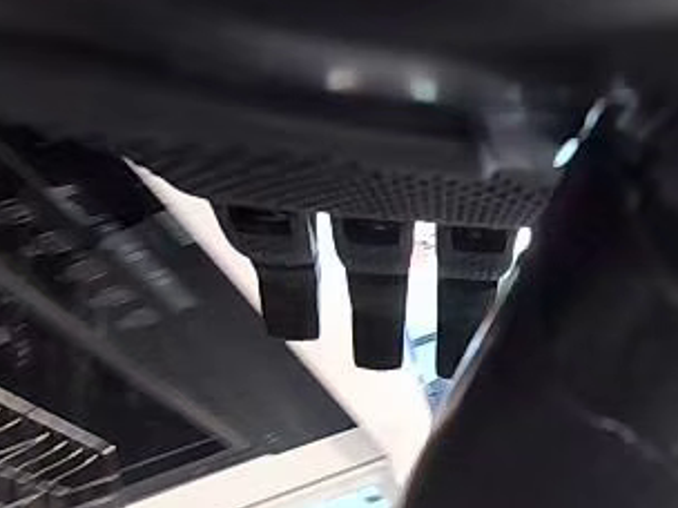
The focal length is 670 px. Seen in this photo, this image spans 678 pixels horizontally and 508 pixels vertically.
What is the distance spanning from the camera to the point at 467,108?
56 mm

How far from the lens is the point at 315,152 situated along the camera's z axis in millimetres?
65

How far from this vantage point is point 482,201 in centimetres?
9.1

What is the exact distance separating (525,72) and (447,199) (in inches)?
1.54

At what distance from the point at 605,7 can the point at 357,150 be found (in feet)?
0.079

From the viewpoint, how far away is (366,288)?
0.158 m

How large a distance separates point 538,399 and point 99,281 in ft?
1.357

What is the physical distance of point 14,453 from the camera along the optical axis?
567 millimetres

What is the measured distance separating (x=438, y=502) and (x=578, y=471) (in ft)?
0.047

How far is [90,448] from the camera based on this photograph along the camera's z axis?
0.591 metres

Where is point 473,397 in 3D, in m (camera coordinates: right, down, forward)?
(0.012, 0.013, 0.060)

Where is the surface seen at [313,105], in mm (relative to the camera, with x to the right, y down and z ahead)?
(-2, -11, 58)

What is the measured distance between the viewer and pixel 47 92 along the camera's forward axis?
0.062m

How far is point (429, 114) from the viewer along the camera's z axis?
5.7 centimetres

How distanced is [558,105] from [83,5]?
34 millimetres

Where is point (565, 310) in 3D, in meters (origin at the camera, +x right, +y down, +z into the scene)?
(0.019, 0.004, 0.055)

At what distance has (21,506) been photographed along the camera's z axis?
24.19 inches
